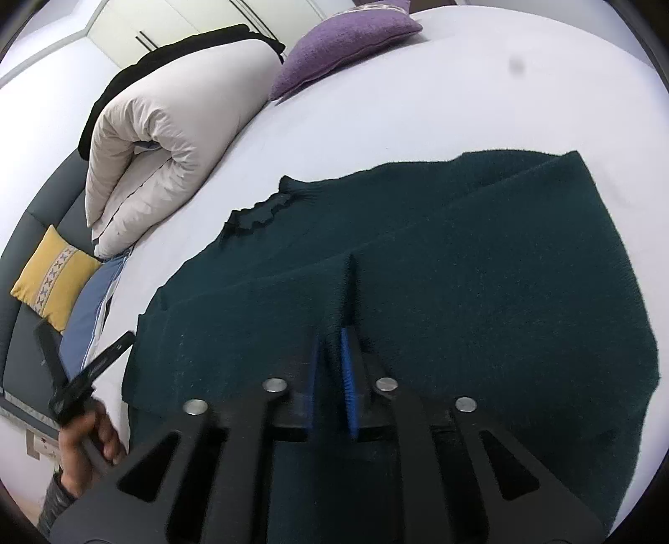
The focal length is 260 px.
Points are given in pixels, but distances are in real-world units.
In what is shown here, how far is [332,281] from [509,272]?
0.353 feet

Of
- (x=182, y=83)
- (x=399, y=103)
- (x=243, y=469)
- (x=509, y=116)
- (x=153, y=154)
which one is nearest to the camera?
(x=243, y=469)

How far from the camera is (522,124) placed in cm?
13.6

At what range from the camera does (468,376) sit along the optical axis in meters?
0.10

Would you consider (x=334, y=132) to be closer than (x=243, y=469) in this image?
No

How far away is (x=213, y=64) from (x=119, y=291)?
0.71 meters

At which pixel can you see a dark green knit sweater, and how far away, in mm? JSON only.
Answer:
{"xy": [481, 293], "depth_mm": 118}

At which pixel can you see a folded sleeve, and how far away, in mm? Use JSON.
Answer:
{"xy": [267, 301], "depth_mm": 188}

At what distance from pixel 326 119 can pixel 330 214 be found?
19.0 centimetres

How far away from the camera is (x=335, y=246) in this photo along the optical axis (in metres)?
0.20

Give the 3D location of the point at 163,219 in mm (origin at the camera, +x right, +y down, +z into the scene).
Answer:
(-448, -145, 597)

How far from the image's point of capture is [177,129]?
0.39m

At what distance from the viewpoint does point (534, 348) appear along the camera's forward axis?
0.284 ft

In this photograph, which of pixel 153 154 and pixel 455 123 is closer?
pixel 455 123

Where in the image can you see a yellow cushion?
[50,276]

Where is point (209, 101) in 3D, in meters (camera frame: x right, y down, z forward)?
(-0.264, -0.381, 0.446)

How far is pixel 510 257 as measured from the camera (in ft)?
0.38

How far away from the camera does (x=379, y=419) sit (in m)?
0.07

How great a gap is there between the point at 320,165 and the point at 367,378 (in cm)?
23.0

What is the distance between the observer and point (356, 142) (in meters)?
0.24
